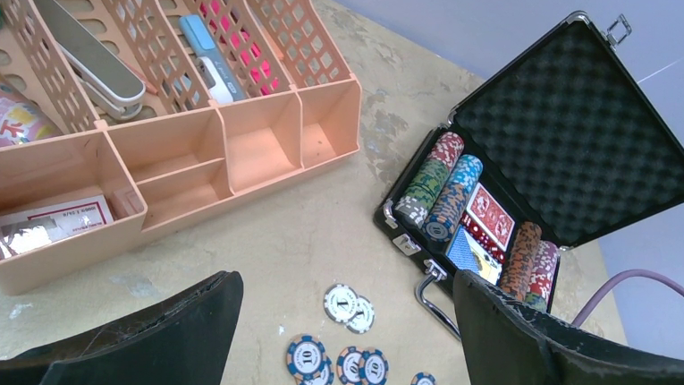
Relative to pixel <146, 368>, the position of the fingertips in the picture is higher.
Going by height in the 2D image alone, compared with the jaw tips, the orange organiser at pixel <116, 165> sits higher.
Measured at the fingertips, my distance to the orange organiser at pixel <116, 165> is 20 cm.
